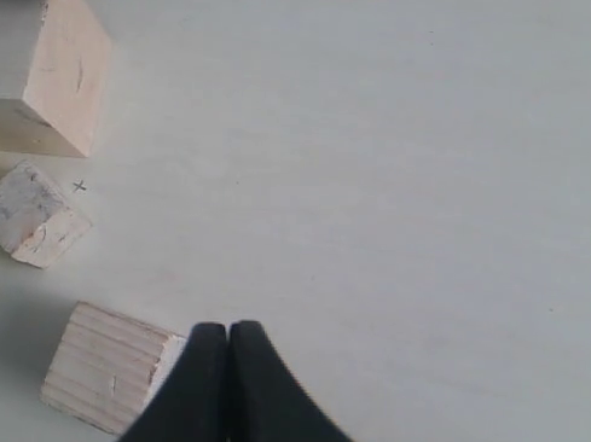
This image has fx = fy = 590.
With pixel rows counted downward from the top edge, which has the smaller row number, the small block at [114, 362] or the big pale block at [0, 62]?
the big pale block
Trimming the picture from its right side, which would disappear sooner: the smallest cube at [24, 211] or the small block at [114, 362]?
the small block
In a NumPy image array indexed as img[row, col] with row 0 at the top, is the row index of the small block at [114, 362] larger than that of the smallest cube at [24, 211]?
yes
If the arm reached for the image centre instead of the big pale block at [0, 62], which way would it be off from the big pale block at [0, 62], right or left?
right
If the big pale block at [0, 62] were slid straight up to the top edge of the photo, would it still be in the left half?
yes
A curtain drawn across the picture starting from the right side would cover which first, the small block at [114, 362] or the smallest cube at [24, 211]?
the small block
